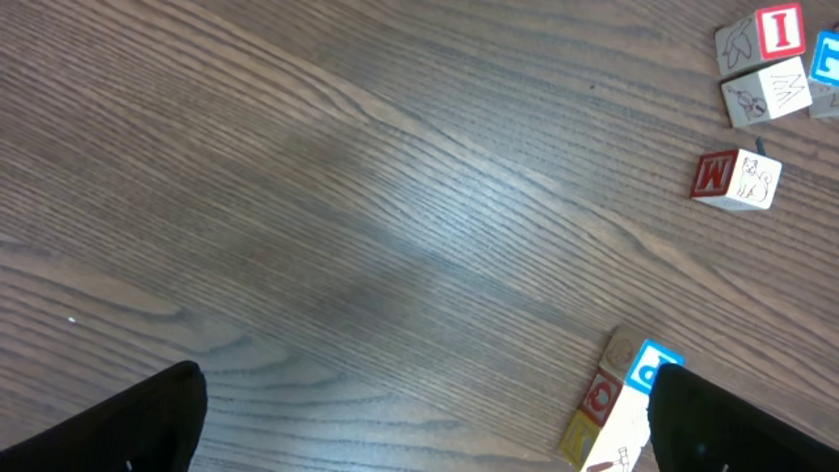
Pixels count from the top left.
Moving forward 10 centimetres along where it's aimed, does the hand stay short of the red-sided block near column 715, row 169? Write 1 for yes and 0 for no. -> 1
Is the gripper currently to the right of the red-sided block near column 715, row 169, so that it must move left? Write 1 for yes and 0 for no. -> 0
